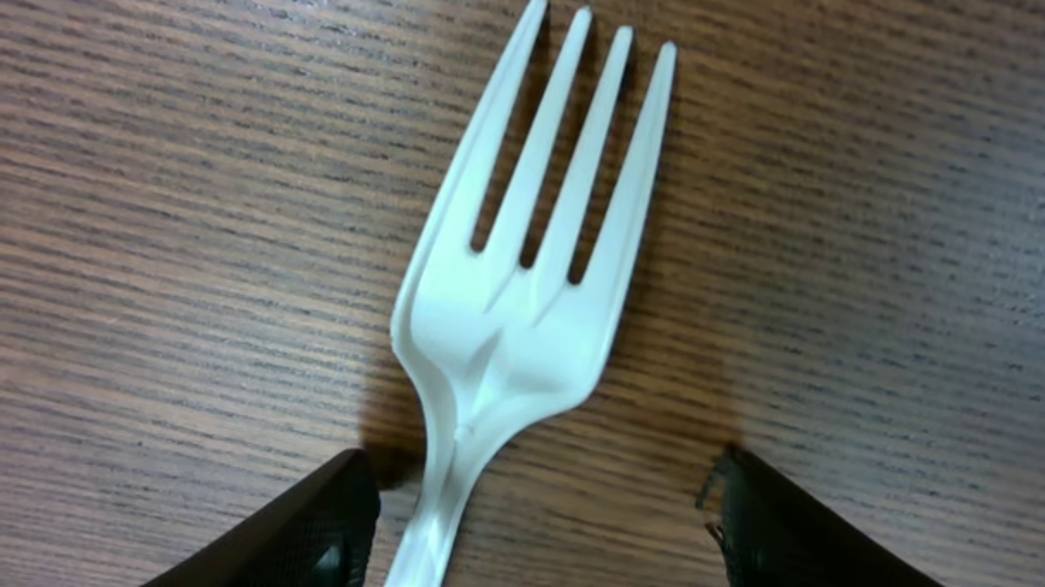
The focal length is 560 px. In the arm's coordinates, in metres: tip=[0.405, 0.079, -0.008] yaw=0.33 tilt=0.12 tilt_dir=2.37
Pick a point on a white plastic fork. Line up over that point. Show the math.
White plastic fork: pixel (524, 295)
Going straight down, the gripper lands at: (547, 465)
Offset right in the picture ≈ -0.004 m
Offset up in the picture ≈ 0.033 m
Picture right, in the arm's axes = (cos(yaw), sin(yaw)) = (cos(0.33), sin(0.33)) = (0.946, 0.324)
Picture up, in the arm's axes = (-sin(yaw), cos(yaw)) = (-0.324, 0.946)
Move = offset right × picture right + offset up × picture up = -0.004 × (0.946, 0.324) + 0.033 × (-0.324, 0.946) = (-0.014, 0.030) m
Target = tip + move = (0.405, 0.079) + (-0.014, 0.030) = (0.391, 0.109) m
Distance to move = √((-0.014)² + 0.030²) = 0.033 m
Lined up before moving (within 0.02 m)? 0.033 ≥ 0.02, so no
